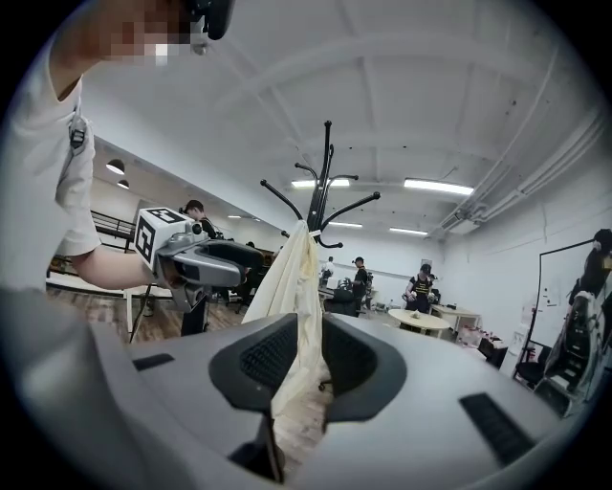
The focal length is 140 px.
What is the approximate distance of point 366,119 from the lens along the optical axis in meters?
1.864

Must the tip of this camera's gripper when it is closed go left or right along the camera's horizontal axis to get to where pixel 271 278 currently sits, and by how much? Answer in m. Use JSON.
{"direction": "left", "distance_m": 0.083}

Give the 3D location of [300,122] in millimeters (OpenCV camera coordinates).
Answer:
(-170, -2308, 2259)

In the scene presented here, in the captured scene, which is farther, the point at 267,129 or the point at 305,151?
the point at 305,151

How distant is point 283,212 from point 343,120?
3.470m

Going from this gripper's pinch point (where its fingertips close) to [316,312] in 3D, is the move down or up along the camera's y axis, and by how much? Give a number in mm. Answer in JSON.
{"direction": "down", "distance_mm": 133}

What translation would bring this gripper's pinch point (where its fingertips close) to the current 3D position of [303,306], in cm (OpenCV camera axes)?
(-0.9, 10.6, 25.3)

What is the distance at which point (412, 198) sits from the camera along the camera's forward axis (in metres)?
3.219

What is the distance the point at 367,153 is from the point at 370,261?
12.271 feet

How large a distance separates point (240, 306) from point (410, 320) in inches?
120.37

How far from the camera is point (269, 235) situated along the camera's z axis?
6.268 m

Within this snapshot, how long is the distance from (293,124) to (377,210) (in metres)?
3.449

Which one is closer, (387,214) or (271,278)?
(271,278)

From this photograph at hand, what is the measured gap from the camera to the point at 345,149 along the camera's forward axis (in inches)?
103.15

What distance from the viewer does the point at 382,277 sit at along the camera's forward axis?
4964 mm

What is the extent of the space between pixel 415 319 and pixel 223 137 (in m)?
5.006

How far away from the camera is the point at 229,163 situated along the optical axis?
2.989 metres

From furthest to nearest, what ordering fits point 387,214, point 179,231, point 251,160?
point 387,214
point 251,160
point 179,231

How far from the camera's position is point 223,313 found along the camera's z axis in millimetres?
2358

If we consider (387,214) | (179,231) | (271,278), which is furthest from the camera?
(387,214)

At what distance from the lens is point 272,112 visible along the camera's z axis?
201.9 centimetres

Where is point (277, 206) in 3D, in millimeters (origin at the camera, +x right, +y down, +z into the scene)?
(-1062, -1300, 4674)

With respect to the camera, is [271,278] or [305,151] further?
[305,151]

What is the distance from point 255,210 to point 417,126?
408.0cm

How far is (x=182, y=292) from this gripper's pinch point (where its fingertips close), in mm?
215

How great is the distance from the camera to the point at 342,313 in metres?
1.618

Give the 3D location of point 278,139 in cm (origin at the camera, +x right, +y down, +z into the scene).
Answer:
(-66.7, -228.4, 268.4)
